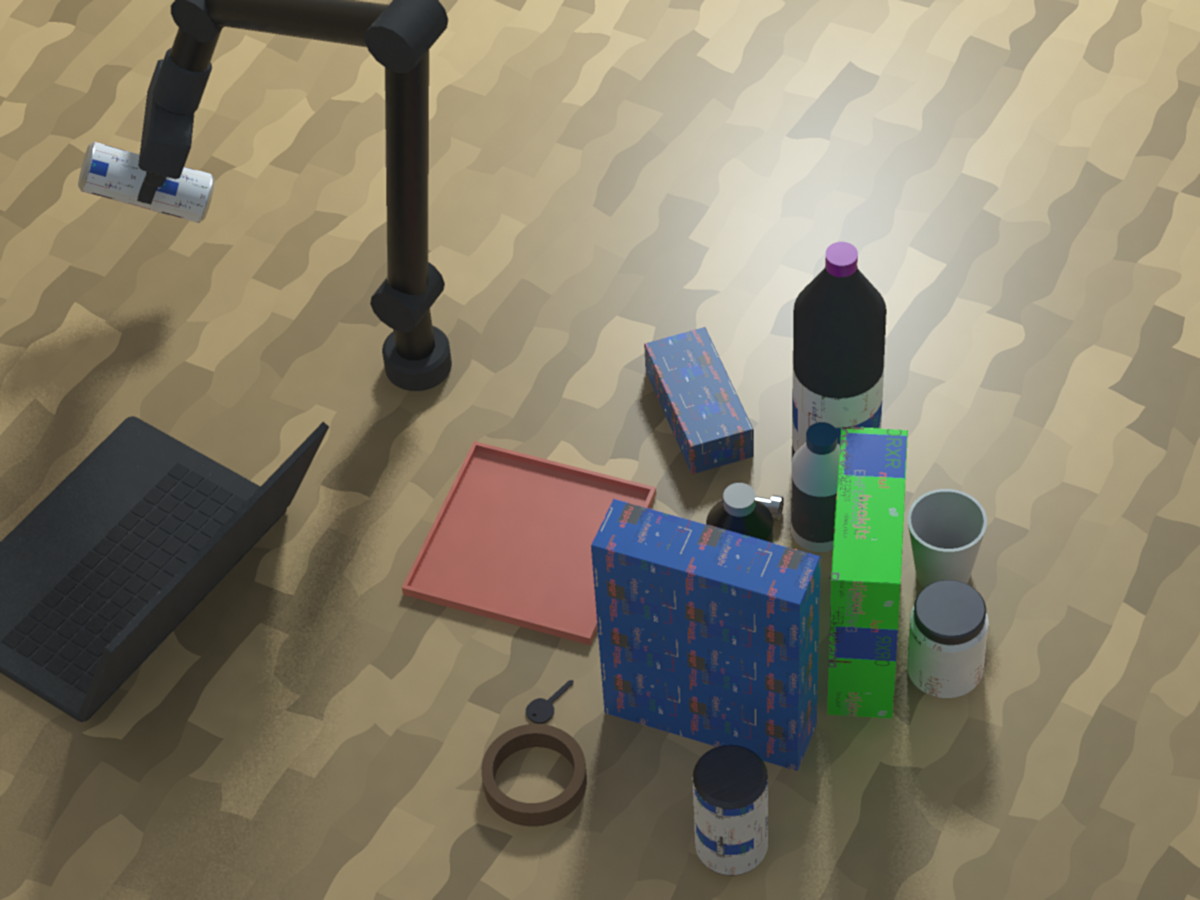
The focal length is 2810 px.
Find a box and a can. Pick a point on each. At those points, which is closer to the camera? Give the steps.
Box: at (866, 572), depth ~ 247.3 cm
Can: at (128, 179), depth ~ 290.4 cm
Depths: 247.3 < 290.4
Answer: box
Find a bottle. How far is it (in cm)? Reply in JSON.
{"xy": [815, 488], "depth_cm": 267.9}
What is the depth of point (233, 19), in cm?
272.7
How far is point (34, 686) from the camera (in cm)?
268.4
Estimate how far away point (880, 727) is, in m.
2.625
